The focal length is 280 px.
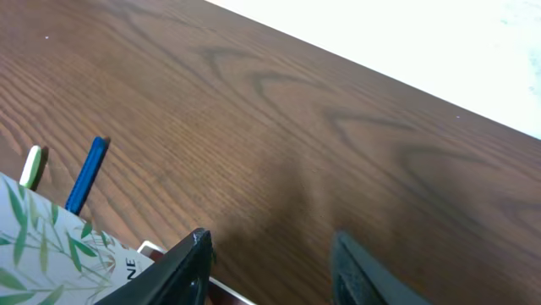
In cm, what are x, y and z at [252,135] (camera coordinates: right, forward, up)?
(-1.8, 31.7, 1.8)

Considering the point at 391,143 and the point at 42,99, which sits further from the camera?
the point at 42,99

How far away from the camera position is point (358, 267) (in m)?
0.07

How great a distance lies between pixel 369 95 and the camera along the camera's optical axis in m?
0.34

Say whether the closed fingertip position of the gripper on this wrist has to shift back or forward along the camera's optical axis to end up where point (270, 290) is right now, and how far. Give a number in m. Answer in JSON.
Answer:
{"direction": "forward", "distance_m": 0.140}

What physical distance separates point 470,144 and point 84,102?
0.47 m

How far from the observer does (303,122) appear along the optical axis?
1.068 feet

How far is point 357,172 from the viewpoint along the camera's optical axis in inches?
11.44

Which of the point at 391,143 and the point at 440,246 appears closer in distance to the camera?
the point at 440,246

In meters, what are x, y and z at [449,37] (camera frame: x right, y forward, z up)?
(0.188, 0.282, 0.118)

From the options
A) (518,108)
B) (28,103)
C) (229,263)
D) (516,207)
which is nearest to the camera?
(229,263)

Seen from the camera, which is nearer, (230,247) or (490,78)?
(230,247)

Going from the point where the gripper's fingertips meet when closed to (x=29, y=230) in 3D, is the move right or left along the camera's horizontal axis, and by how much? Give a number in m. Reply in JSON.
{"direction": "left", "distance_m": 0.064}

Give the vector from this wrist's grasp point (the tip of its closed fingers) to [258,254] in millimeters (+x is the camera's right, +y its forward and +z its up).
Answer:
(-9, 155, -59)

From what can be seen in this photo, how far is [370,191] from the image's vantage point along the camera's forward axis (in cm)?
28.0

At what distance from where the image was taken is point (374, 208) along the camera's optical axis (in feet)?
0.89

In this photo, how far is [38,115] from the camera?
339 millimetres

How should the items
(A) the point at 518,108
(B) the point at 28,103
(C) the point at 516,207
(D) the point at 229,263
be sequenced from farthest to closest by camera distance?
(B) the point at 28,103
(A) the point at 518,108
(C) the point at 516,207
(D) the point at 229,263

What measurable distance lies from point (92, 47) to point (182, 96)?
180mm

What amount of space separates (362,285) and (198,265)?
0.05 m

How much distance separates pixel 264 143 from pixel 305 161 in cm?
5.1

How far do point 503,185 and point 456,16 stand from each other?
6.97 inches

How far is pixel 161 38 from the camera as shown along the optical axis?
41.1cm

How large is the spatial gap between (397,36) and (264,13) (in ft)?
0.64

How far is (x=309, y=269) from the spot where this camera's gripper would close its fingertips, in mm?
168

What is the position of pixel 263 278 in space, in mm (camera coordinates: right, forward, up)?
(-4, 240, -111)

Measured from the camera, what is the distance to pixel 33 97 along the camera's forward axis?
355 mm
